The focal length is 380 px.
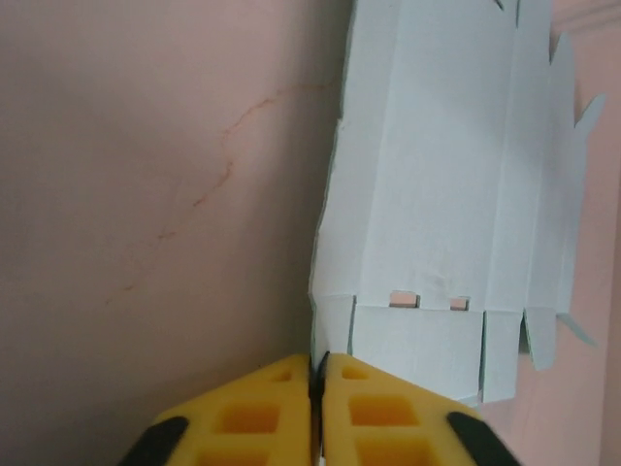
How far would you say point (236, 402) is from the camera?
7.1 cm

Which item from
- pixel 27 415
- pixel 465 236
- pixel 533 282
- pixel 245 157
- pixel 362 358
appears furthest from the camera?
pixel 533 282

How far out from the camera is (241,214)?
0.288 feet

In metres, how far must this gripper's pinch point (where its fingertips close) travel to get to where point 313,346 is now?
0.008

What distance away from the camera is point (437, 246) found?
0.153 m

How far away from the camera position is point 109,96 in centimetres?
6.7

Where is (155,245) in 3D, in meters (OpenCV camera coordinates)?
(-0.030, 0.002, 0.074)

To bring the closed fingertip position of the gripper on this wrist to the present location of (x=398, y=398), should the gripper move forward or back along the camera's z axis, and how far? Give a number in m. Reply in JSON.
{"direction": "back", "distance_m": 0.023}

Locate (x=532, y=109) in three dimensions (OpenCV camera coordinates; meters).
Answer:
(0.126, -0.070, 0.216)

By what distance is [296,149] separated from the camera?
0.098m

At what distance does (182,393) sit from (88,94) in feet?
0.198

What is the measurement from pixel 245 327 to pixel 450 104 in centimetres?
12.2

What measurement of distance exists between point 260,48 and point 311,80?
1.7 cm

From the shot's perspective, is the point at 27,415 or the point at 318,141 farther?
the point at 318,141

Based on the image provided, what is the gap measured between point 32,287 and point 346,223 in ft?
0.254

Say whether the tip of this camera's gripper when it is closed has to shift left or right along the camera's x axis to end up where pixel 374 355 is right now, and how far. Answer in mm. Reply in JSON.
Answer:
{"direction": "right", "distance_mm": 20}

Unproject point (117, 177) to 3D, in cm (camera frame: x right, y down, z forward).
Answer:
(-3.5, -1.0, 6.9)

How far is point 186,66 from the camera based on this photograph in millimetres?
77

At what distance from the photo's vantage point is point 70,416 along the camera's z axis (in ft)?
0.214

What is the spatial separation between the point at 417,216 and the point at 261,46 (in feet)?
0.272

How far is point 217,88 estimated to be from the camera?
82 millimetres

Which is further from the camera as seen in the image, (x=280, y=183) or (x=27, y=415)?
(x=280, y=183)

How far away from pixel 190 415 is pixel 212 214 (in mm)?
39

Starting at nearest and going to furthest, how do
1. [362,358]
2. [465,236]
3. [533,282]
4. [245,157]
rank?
[245,157] → [362,358] → [465,236] → [533,282]

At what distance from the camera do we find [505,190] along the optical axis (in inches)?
7.67

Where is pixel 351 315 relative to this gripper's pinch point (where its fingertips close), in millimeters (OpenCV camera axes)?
(11, -9, 24)

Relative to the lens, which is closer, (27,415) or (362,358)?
(27,415)
